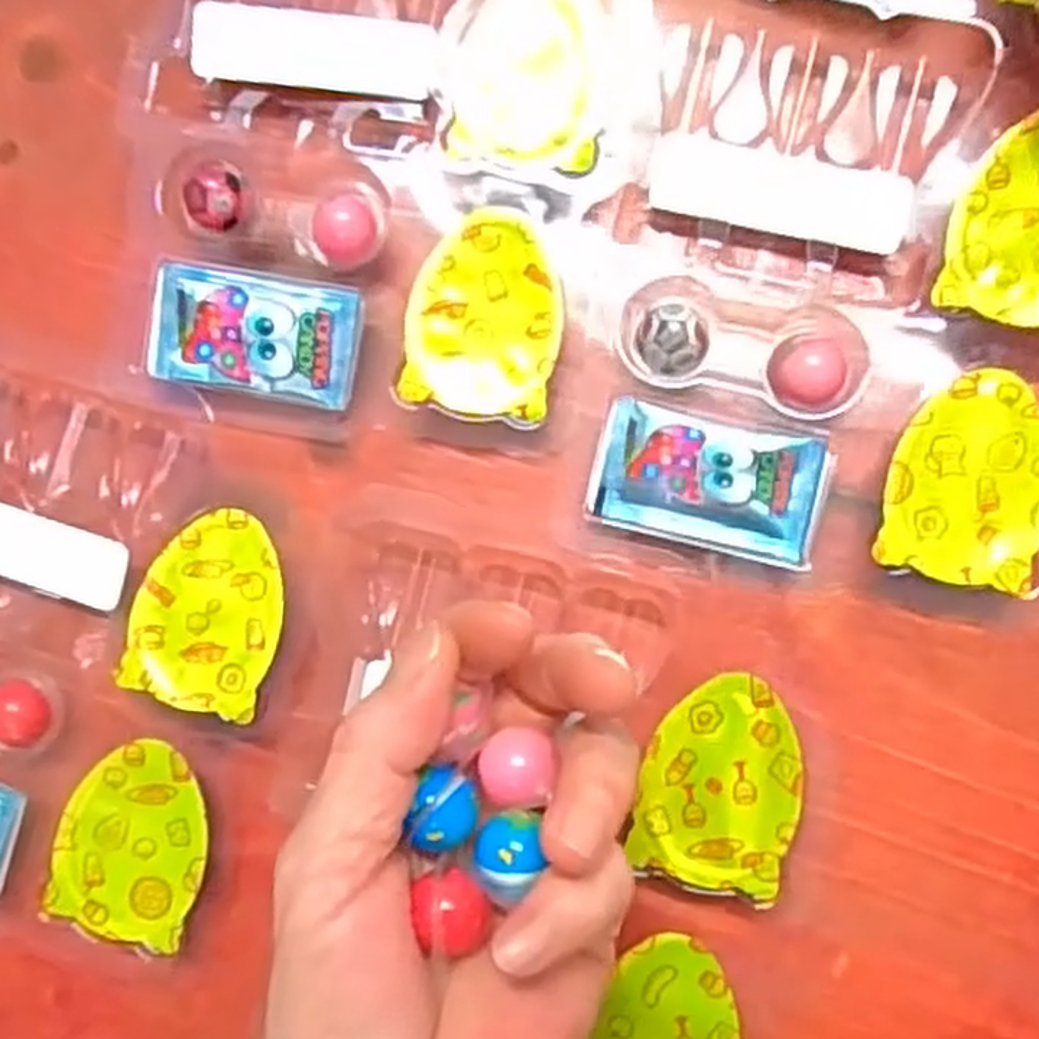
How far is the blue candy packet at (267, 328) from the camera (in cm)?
28.6
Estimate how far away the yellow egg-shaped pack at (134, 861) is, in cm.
27.4
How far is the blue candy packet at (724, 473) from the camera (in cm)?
27.0
